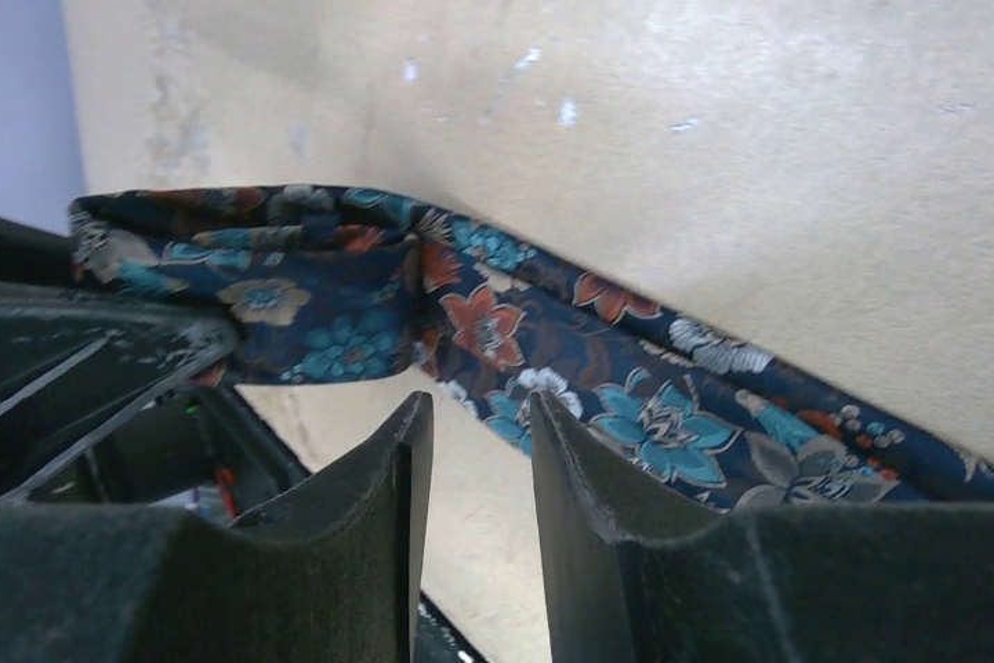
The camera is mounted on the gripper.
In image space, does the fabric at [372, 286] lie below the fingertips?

no

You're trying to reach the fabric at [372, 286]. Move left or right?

left

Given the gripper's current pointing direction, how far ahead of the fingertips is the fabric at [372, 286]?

approximately 5.8 cm

